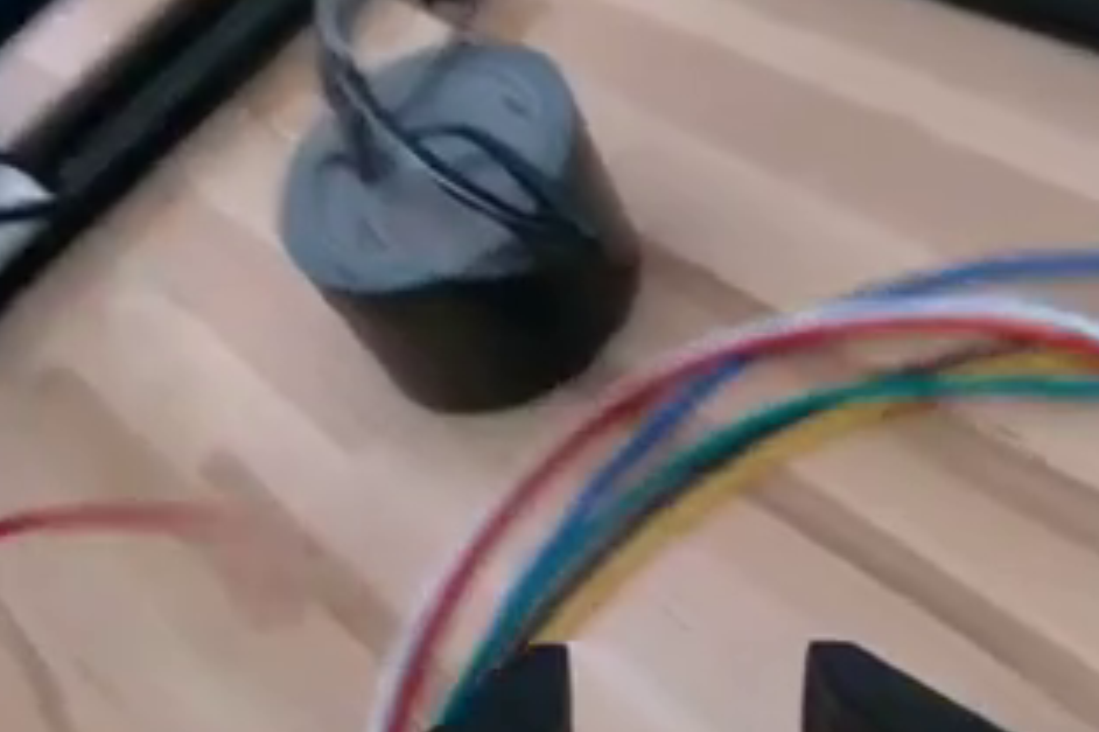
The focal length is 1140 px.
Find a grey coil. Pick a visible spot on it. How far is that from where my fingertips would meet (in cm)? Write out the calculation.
Where the fingertips would meet: at (690, 699), depth ≈ 10.9 cm
Grey coil: at (463, 218), depth ≈ 33.7 cm
Ahead = object depth - fingertip depth = 33.7 - 10.9 = 22.8 cm
Right of the fingertips ≈ -4.5 cm
Down from the fingertips ≈ -10.4 cm
Distance = √(ahead² + right² + down²) = √(22.8² + (-4.5)² + (-10.4)²) = 25.5 cm
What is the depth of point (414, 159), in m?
0.339
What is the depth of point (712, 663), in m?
0.331
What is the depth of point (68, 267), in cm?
52.6
